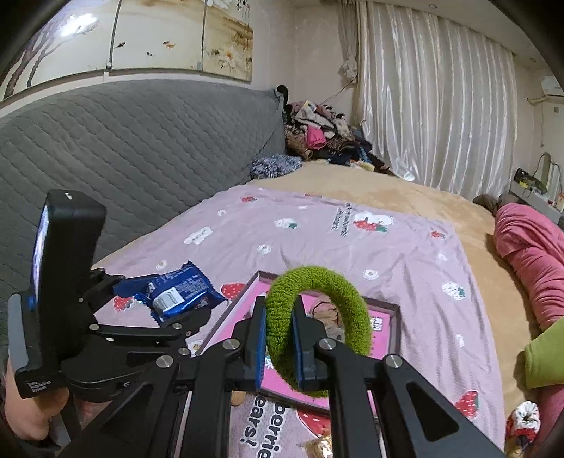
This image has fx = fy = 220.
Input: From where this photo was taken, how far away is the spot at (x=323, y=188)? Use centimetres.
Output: 103.2 centimetres
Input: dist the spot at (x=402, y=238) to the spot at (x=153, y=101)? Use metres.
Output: 1.027 metres
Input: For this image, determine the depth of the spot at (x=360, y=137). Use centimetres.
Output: 191.9 centimetres
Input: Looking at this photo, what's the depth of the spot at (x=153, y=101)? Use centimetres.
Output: 58.6 centimetres
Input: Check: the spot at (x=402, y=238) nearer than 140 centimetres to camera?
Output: yes
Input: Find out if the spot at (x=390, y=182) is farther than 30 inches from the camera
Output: yes
